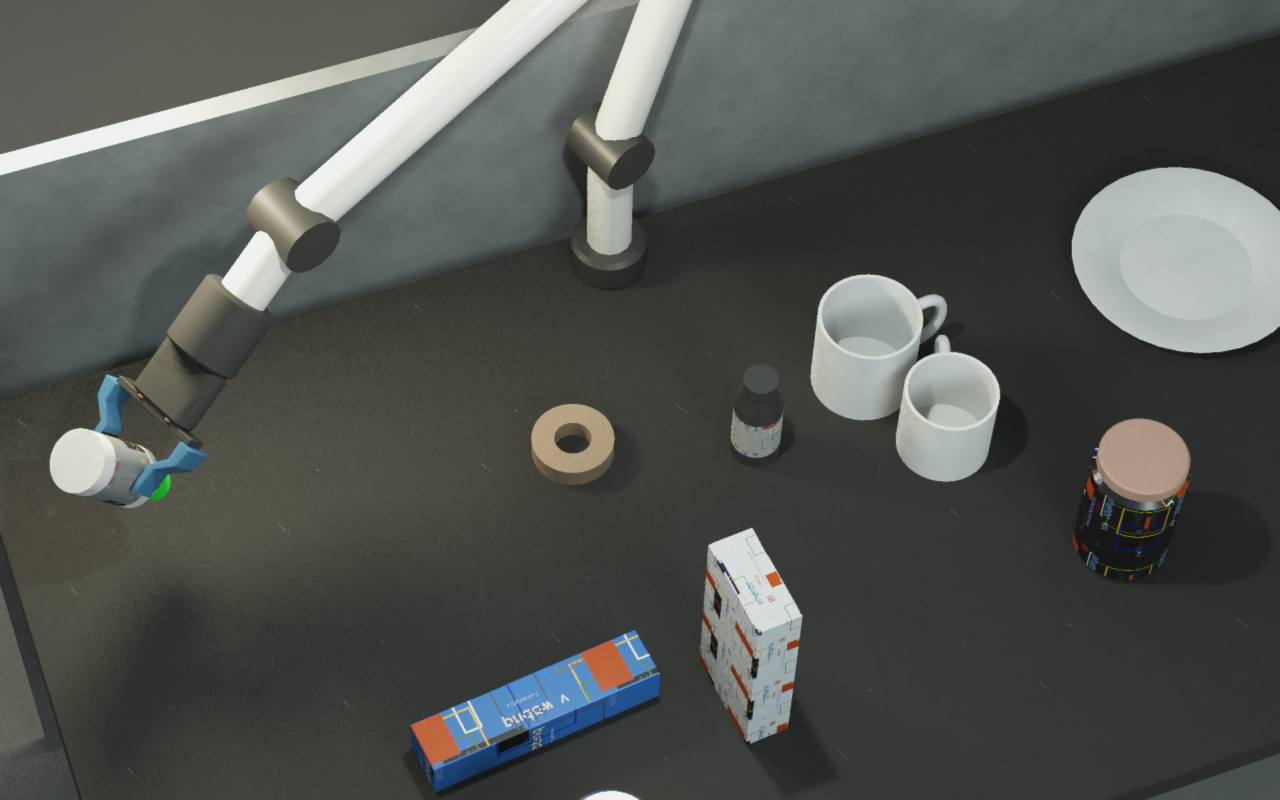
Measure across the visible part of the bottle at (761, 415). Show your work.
Real size ≈ 4.1 cm
Opposite edges: (733, 413), (782, 417)
Apparent size = √((782 - 733)² + (417 - 413)²) = 49 px
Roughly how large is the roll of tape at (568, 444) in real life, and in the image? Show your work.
Real size ≈ 7.0 cm
Opposite edges: (531, 444), (613, 444)
Apparent size = 613 - 531 = 82 px
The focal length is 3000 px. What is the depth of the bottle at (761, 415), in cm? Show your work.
Depth = focal length · real size / apparent size = 3000 · 4.1 / 49 = 251.0 cm
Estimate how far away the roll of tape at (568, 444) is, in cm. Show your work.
Depth = focal length · real size / apparent size = 3000 · 7.0 / 82 = 256.1 cm
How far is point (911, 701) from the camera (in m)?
2.445
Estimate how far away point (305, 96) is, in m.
2.449
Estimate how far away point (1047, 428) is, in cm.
260.2
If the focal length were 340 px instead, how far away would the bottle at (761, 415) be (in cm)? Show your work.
Depth = focal length · real size / apparent size = 340 · 4.1 / 49 = 28.4 cm
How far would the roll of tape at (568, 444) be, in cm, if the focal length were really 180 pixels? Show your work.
Depth = focal length · real size / apparent size = 180 · 7.0 / 82 = 15.4 cm
